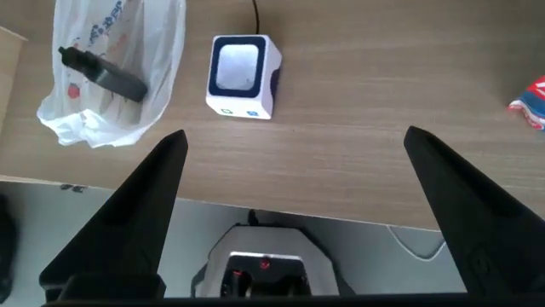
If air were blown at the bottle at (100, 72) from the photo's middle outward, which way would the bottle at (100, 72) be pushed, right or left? Left
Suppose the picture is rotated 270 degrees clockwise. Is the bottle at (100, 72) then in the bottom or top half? Bottom
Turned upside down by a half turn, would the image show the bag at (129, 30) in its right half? Yes
